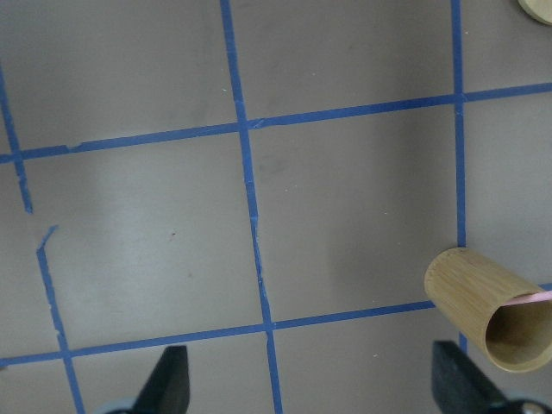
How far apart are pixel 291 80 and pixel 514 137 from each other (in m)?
0.26

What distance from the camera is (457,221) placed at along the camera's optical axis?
0.47m

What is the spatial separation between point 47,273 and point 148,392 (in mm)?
418

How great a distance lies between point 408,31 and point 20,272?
0.51 m

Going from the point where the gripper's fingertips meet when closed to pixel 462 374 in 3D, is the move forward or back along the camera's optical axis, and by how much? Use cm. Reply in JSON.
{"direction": "back", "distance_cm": 3.9}

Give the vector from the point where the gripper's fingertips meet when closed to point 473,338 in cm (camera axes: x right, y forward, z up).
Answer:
(17.3, 21.9, -6.7)

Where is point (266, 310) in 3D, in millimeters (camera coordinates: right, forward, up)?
(-13, 481, -124)

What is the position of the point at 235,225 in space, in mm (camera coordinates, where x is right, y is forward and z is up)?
(-49, 458, -21)

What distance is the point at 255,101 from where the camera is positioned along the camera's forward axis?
1.413 ft

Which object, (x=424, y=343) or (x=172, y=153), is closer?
(x=172, y=153)

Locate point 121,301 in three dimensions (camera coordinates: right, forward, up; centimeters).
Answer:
(-18.4, 47.2, -11.1)

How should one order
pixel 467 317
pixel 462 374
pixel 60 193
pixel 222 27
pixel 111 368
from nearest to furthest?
pixel 462 374 < pixel 467 317 < pixel 222 27 < pixel 60 193 < pixel 111 368

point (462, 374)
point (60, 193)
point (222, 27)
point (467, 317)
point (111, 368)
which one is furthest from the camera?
point (111, 368)

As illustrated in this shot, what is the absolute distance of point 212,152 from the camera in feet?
1.44

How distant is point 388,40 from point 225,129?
0.20m

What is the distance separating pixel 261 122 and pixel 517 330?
13.46 inches

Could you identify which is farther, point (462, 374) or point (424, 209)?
point (424, 209)

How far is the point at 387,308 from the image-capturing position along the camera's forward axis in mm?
487

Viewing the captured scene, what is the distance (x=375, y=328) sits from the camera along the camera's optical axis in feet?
1.61

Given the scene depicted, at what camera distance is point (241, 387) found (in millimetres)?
502

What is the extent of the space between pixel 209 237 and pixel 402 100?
0.26 meters

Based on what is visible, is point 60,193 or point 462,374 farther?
point 60,193

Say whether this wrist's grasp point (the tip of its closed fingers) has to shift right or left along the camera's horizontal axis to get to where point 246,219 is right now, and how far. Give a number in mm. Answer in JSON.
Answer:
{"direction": "left", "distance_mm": 48}

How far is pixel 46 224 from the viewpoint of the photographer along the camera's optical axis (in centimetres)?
45.0

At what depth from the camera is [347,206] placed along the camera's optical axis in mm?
459

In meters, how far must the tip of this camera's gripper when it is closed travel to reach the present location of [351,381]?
0.39

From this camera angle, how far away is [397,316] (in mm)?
490
